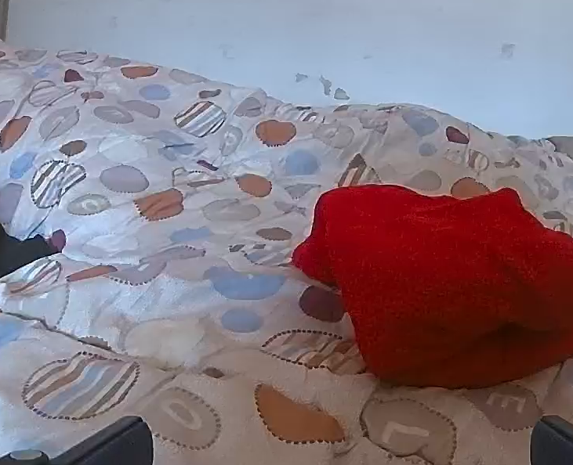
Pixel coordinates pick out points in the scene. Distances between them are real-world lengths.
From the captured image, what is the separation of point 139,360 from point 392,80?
145.9cm

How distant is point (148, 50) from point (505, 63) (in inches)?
43.39

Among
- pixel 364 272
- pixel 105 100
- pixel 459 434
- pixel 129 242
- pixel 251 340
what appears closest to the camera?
pixel 459 434

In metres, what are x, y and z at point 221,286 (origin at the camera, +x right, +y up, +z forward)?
(-0.055, -0.045, 0.491)

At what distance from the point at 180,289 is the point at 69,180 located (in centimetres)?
29.7

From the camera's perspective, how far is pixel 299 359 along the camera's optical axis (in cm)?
38.2

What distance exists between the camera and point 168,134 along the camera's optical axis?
84.2 centimetres

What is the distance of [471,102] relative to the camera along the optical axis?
1662 mm

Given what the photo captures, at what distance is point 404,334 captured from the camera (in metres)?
0.37

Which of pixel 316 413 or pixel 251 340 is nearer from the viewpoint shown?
pixel 316 413

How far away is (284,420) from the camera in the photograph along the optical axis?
0.33m

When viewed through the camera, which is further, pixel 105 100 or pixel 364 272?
pixel 105 100

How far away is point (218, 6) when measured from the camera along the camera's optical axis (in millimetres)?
1718

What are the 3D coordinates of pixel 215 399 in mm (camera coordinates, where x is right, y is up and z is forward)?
(-43, -98, 337)

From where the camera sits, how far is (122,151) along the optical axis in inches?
28.95

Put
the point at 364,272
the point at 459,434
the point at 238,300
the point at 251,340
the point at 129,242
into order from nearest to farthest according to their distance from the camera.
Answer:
the point at 459,434, the point at 364,272, the point at 251,340, the point at 238,300, the point at 129,242

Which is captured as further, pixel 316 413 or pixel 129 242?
pixel 129 242

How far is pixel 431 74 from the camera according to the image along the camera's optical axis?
1663 mm

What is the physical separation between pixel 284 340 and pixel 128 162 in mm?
386

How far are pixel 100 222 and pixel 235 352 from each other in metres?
0.29

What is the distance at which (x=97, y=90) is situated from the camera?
87.6 cm

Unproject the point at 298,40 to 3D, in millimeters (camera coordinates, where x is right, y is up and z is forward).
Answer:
(28, 581, 1707)

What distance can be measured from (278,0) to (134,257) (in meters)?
1.34
